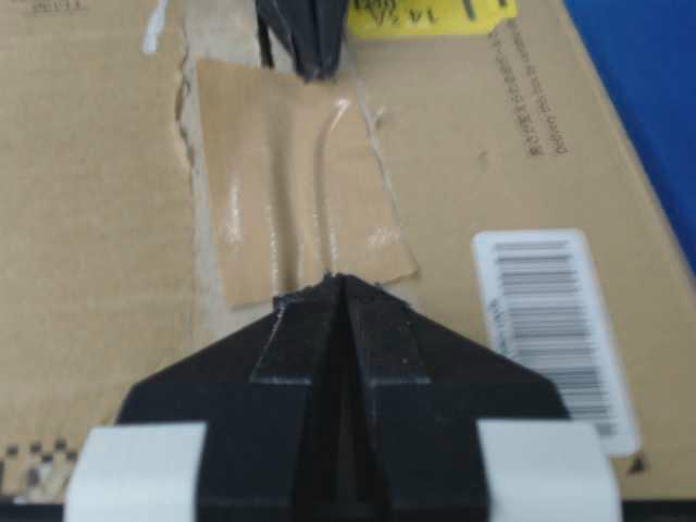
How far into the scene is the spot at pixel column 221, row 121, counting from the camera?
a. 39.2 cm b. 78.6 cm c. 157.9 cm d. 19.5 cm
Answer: d
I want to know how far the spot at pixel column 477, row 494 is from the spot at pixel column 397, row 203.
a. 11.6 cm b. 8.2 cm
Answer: a
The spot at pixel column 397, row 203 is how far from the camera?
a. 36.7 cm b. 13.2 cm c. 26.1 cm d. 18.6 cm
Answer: d
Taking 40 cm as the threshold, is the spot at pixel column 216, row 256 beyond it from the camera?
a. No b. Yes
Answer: a
